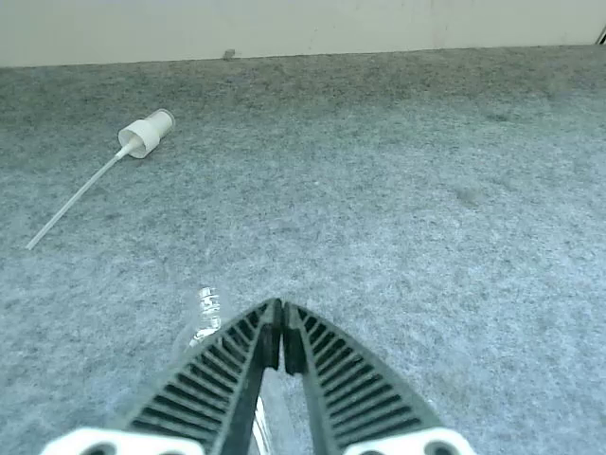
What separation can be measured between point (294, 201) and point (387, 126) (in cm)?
11.5

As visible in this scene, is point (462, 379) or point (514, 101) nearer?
point (462, 379)

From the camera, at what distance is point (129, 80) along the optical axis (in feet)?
1.247

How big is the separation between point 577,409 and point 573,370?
19 mm

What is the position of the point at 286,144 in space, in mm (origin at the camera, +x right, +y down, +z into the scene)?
(-21, -63, 323)

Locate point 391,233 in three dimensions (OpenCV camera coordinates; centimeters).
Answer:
(4.8, 0.3, 26.3)

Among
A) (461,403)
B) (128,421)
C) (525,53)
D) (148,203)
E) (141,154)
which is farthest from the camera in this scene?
(525,53)

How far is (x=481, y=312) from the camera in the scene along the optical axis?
0.740 ft

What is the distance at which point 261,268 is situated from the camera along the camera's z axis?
0.241 m

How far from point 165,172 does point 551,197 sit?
0.264 m

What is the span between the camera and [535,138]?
0.336 m

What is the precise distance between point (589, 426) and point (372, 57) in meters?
0.351

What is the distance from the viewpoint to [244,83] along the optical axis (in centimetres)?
38.0

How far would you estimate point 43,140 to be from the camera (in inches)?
12.55

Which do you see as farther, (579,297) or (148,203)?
(148,203)

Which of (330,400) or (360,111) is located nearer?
(330,400)

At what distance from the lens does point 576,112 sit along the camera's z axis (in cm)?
36.5

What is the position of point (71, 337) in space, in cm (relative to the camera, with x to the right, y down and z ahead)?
(-11.9, 5.4, 21.0)

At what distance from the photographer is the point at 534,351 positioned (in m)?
0.211

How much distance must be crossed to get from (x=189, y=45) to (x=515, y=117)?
299 mm

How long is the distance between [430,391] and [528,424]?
0.141ft

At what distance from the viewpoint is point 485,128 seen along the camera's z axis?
13.58 inches

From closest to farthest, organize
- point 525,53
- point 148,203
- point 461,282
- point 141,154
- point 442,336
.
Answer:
1. point 442,336
2. point 461,282
3. point 148,203
4. point 141,154
5. point 525,53
